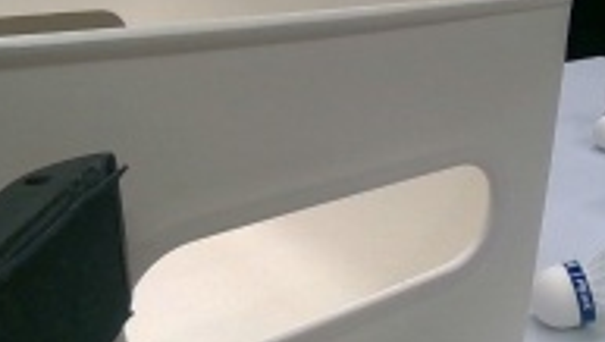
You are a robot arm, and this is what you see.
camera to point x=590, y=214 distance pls 37.2 cm
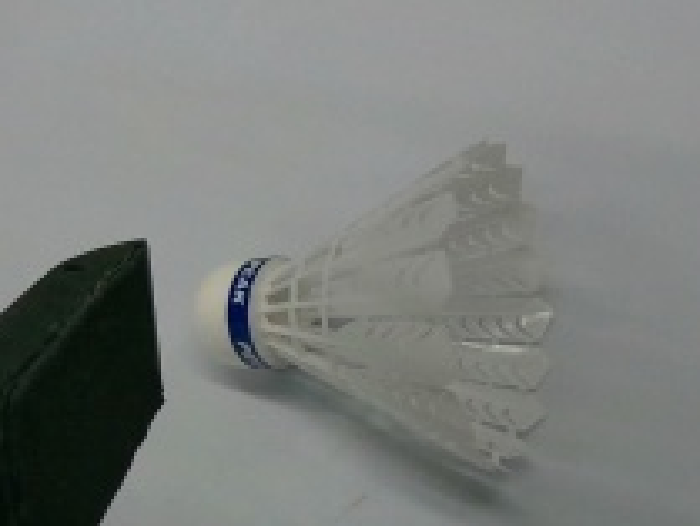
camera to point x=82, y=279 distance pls 8.6 cm
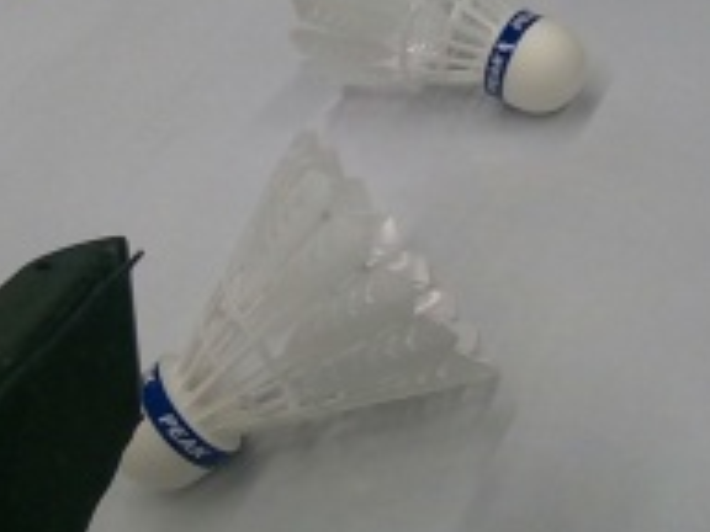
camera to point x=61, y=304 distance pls 8.2 cm
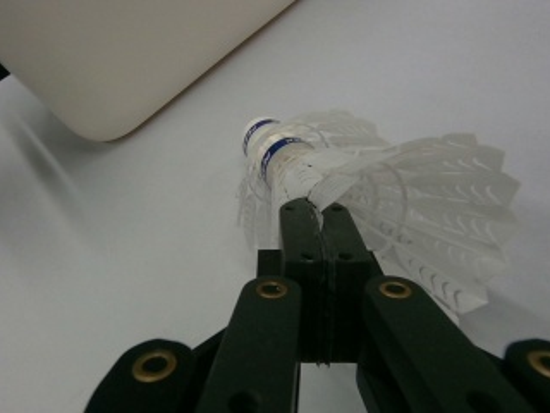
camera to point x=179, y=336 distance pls 15.3 cm
